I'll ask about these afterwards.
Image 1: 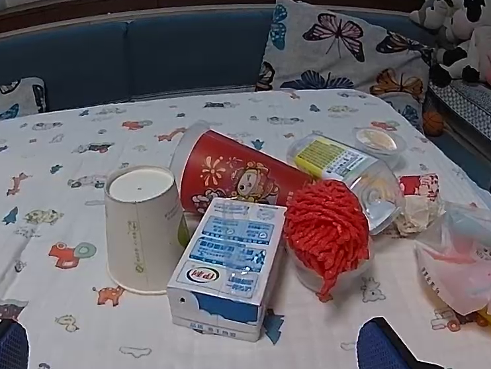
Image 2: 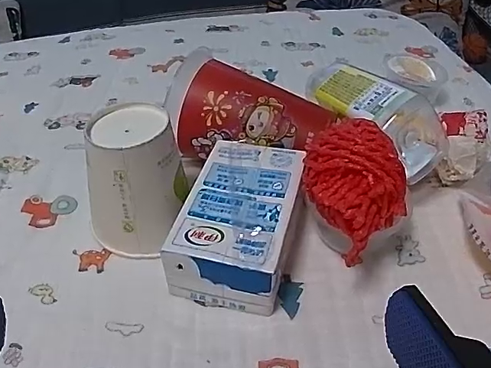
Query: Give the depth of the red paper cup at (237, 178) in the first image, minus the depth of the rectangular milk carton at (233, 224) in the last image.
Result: 0.072 m
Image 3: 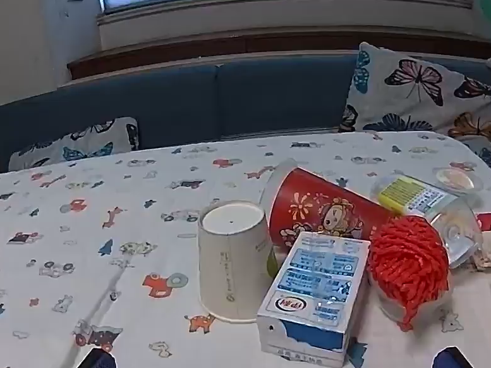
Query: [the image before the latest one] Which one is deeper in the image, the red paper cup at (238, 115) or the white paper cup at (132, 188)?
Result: the red paper cup
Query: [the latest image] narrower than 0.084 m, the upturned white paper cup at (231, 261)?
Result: yes
